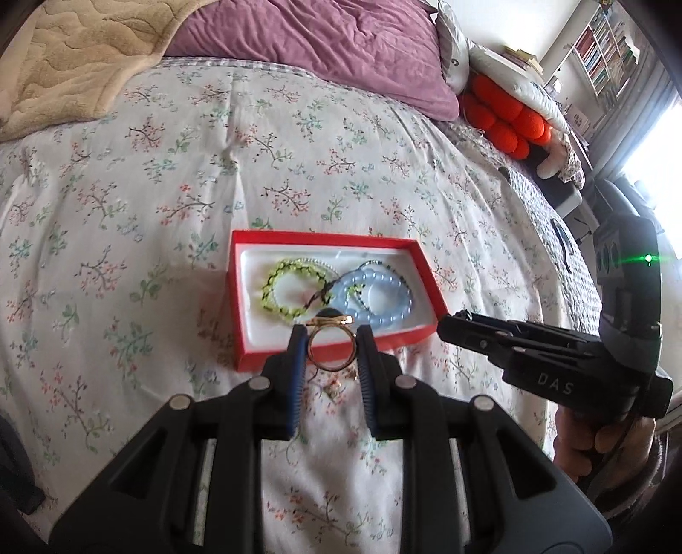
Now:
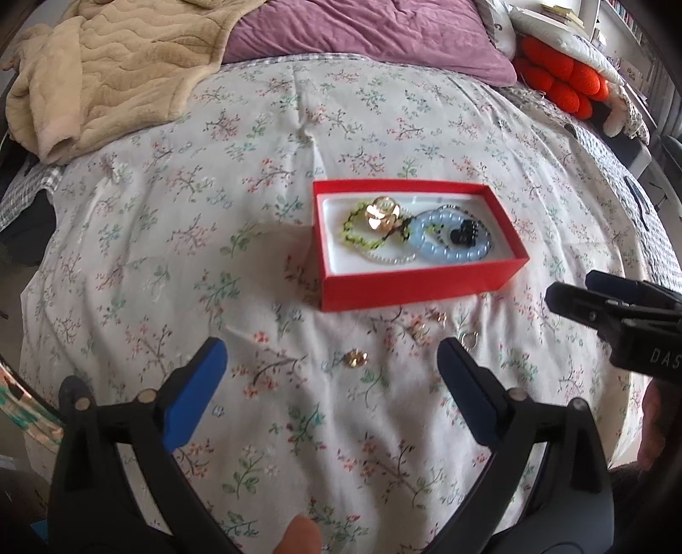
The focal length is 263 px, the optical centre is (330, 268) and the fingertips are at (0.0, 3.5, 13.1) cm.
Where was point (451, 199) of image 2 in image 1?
[376, 254]
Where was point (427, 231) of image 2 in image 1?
[349, 294]
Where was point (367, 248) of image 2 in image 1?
[287, 317]
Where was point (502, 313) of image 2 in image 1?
[418, 367]
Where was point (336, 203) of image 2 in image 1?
[256, 255]
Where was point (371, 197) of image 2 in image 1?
[293, 251]
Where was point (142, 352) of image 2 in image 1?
[60, 404]
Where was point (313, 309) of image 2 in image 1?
[229, 370]
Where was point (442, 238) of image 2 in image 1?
[363, 299]
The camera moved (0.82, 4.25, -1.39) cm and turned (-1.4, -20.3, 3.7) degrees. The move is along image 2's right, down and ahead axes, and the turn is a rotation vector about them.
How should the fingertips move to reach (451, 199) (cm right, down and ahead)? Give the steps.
In image 1: (376, 254)
Lens distortion: too large to triangulate
Depth ≈ 22.9 cm
Right of the camera ≈ 11.8 cm
Down from the camera ≈ -6.7 cm
Offset = (right, down, depth) - fingertips = (11.8, -6.7, 22.9) - (0.0, 3.5, 13.1) = (11.8, -10.2, 9.8) cm
Would the fingertips close on that exact spot? no
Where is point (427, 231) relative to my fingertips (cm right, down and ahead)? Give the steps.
In image 1: (349, 294)
Lens distortion: small
Without the rotation = (349, 294) rotated by (1.4, 20.3, -3.7) degrees = (451, 285)
Shift in y = 285 - 231 = 54 px
Pixels from centre = 285 - 268 = 17 px
Depth = (focal length · move down - pixels from centre · move ahead) / shift = (263 · 4.25 - 17 · (-1.39)) / 54 = (1117.75 - (-23.63)) / 54 = 1141.38 / 54 = 21.1 cm
Right of the camera ≈ 8.3 cm
Down from the camera ≈ -3.2 cm
Offset = (right, down, depth) - fingertips = (8.3, -3.2, 21.1) - (0.0, 3.5, 13.1) = (8.3, -6.7, 8.0) cm
Would the fingertips close on that exact spot? no
